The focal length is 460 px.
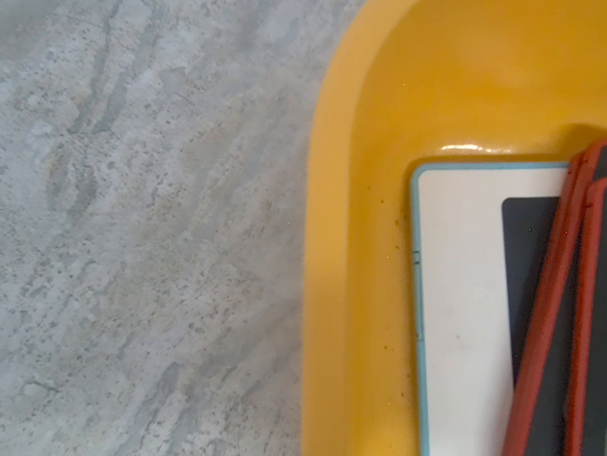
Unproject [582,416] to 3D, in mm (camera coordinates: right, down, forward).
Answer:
(78, 49, 124)

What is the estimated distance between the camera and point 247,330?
15.0cm

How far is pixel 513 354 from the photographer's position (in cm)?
13.6

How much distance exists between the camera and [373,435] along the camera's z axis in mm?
137

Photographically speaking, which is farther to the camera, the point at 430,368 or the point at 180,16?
the point at 180,16

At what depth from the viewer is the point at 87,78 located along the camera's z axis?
167 millimetres

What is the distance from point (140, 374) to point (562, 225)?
140mm

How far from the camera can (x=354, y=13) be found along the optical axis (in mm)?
165

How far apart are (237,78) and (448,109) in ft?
0.240

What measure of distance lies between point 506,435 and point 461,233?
0.189 ft

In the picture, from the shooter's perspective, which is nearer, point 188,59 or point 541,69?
point 541,69

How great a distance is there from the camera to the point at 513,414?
13.0 centimetres

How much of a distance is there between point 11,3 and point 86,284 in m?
0.100

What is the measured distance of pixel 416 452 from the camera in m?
0.137

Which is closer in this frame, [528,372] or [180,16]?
[528,372]

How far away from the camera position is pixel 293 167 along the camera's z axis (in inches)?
6.21

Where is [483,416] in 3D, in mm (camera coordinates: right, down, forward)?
(54, 53, 134)

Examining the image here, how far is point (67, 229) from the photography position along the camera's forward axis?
0.159 meters

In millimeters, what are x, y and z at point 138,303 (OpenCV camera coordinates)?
(-54, 24, 154)

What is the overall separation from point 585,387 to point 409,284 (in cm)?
5.6

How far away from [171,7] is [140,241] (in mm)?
80
